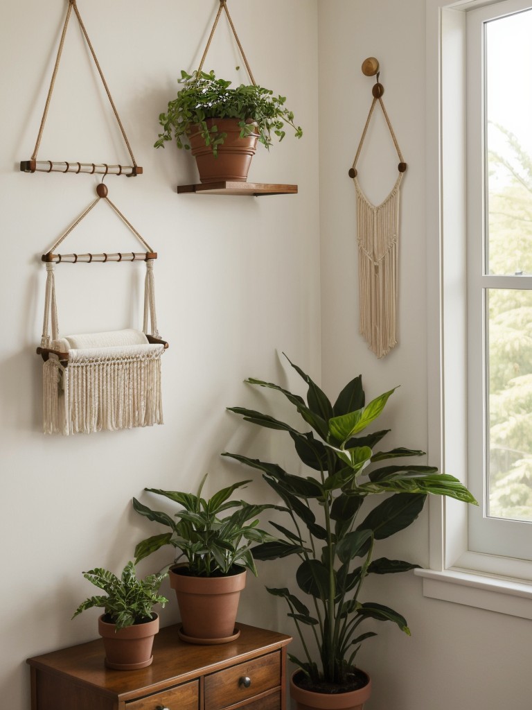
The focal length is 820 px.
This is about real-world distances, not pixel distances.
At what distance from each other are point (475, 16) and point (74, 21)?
112 centimetres

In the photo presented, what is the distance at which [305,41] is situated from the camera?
102 inches

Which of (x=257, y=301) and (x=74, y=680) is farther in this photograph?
(x=257, y=301)

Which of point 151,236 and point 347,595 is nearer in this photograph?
point 151,236

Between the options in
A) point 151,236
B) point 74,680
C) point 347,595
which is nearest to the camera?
point 74,680

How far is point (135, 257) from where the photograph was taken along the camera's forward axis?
213cm

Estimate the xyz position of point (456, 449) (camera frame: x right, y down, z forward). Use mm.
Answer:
(550, 273, 2357)

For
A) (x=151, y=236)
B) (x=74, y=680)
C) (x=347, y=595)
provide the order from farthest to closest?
1. (x=347, y=595)
2. (x=151, y=236)
3. (x=74, y=680)

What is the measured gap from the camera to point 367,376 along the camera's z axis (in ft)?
8.36

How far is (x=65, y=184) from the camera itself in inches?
78.9

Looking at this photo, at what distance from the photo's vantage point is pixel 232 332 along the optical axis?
242 cm

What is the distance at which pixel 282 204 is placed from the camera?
255 centimetres

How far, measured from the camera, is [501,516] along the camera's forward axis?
2.33m

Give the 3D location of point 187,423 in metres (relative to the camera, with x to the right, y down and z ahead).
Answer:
(-0.22, 0.19, 2.30)

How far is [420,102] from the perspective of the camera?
236 cm

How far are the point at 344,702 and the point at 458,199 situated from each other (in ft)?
4.73

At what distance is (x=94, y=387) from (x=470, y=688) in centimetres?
134

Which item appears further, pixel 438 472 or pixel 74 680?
pixel 438 472

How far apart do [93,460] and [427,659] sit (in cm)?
114

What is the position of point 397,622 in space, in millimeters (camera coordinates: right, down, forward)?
(361, 735, 2244)

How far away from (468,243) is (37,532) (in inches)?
56.2

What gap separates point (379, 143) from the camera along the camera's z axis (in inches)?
97.4

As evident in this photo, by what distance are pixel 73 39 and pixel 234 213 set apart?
0.66m
